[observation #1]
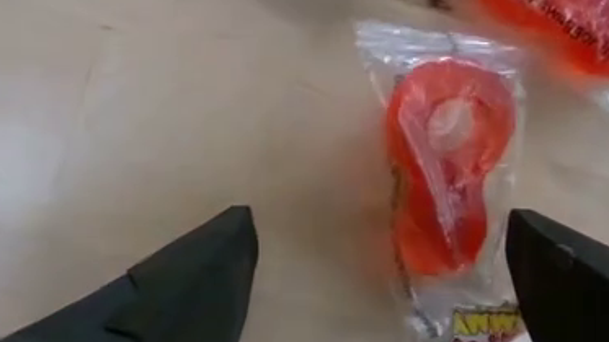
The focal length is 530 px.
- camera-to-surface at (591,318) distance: 77 millimeters
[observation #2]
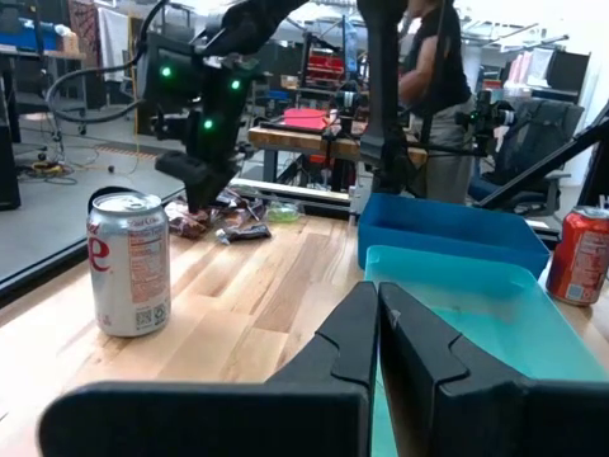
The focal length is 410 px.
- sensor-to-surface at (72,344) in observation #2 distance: 382 millimeters
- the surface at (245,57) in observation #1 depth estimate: 103 millimeters
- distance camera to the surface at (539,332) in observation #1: 92 millimeters
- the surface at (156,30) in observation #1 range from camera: 102 millimeters
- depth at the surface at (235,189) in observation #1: 106 millimeters
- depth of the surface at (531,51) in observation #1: 106 millimeters
